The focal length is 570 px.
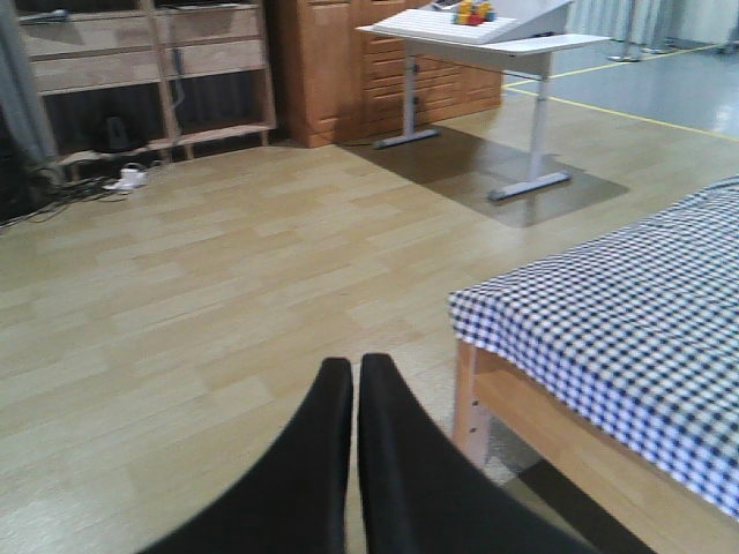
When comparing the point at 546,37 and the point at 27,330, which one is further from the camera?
the point at 546,37

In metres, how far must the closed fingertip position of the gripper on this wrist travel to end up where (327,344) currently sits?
1.582

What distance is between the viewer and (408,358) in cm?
161.6

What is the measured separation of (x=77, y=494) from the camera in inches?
48.71

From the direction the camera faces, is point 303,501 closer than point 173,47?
Yes

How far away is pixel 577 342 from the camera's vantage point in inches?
34.53

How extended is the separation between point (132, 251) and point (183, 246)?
19.2 centimetres

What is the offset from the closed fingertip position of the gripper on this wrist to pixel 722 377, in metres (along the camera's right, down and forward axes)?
(0.490, 0.137, 0.656)

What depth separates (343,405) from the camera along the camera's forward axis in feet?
0.309

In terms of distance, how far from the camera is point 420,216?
2501 millimetres

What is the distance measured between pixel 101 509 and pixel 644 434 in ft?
3.453

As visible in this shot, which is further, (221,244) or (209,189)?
(209,189)

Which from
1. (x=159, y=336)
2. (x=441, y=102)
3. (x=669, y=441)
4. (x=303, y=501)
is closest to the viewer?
(x=303, y=501)

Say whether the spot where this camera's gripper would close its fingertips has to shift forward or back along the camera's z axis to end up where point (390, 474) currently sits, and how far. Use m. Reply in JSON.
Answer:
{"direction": "back", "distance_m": 0.045}

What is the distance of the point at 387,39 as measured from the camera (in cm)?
341.2

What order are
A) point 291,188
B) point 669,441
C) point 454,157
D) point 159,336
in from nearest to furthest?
point 669,441
point 159,336
point 291,188
point 454,157

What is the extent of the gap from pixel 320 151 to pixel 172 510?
2.430 meters

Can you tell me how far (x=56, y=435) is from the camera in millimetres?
1393

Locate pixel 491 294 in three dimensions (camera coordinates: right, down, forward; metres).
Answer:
(0.236, 0.073, 1.008)

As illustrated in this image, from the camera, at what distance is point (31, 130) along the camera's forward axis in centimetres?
312.0

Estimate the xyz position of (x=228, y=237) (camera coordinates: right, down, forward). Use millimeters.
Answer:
(-529, -66, 2350)

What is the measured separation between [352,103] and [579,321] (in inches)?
108.24

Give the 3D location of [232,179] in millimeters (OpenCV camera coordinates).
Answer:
(-645, -384, 2969)

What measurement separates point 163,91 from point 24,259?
1.198 m

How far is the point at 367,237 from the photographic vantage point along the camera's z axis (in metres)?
2.320

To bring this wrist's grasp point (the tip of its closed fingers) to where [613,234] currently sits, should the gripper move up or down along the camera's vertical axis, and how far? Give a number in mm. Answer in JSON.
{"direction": "up", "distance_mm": 69}

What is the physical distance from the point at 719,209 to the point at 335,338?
1.033 m
